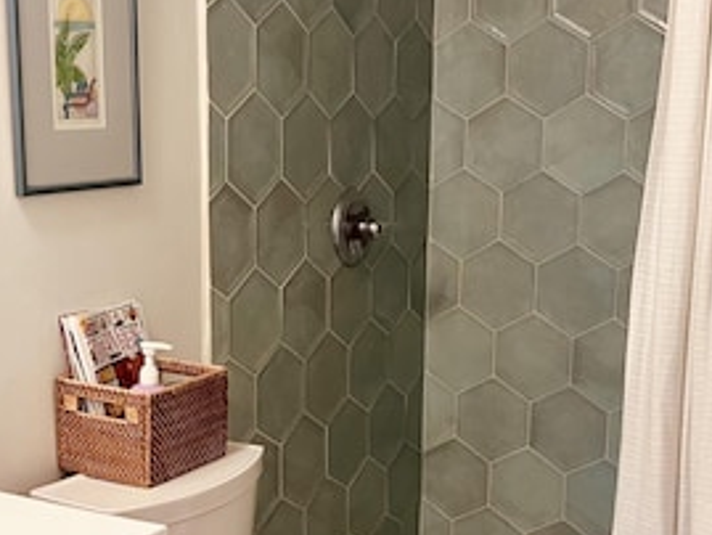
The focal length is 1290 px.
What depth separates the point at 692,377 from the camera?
2.09 meters

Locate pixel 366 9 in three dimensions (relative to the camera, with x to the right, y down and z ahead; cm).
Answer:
(2, -57, 293)

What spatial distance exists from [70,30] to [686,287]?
1082 millimetres

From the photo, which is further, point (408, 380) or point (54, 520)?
point (408, 380)

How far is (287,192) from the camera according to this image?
2.67 metres

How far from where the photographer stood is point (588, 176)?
3102 millimetres

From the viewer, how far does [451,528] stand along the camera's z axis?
340 centimetres

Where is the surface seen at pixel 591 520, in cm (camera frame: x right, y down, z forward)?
(59, 63, 320)

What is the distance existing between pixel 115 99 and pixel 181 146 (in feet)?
0.69

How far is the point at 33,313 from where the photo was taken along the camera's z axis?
2097 millimetres

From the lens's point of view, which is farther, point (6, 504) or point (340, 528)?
point (340, 528)

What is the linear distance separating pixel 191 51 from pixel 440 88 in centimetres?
99

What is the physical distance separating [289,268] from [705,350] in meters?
0.95

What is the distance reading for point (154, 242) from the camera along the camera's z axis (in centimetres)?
235

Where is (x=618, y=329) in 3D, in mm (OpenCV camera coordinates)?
(630, 152, 3121)

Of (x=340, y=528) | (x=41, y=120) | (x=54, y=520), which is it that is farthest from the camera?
(x=340, y=528)

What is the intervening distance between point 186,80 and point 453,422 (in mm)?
1336

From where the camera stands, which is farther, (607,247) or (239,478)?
(607,247)

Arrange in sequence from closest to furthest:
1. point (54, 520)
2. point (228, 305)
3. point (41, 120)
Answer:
point (54, 520)
point (41, 120)
point (228, 305)

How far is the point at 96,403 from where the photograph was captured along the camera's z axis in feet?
6.90

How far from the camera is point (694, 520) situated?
2.08 meters

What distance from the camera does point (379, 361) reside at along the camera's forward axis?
3121 millimetres

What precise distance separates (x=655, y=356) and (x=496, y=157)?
3.85 feet
